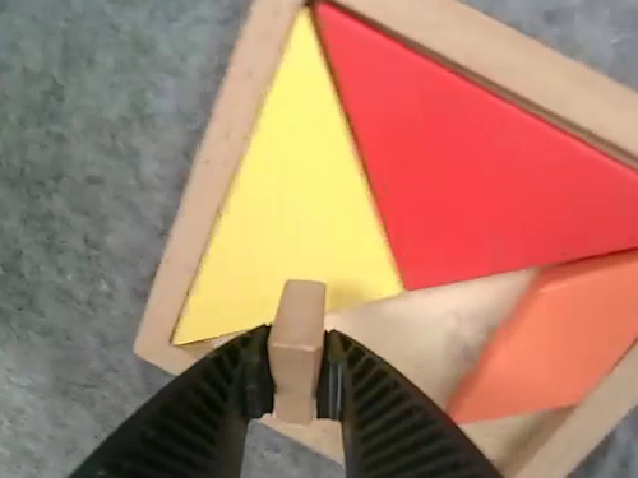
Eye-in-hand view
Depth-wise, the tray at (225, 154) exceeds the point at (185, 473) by 5.3 centimeters.
